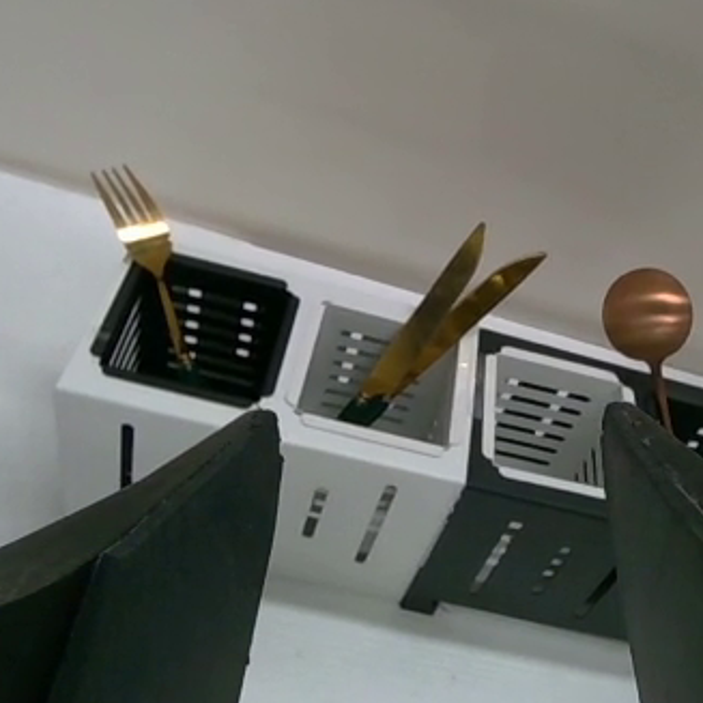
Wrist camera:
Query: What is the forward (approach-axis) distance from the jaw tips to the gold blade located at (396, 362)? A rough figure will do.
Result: 19 cm from the fingertips.
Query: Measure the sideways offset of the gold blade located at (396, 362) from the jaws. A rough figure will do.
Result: From here, 3 cm to the left.
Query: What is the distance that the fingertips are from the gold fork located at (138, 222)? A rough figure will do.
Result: Close to 32 cm.
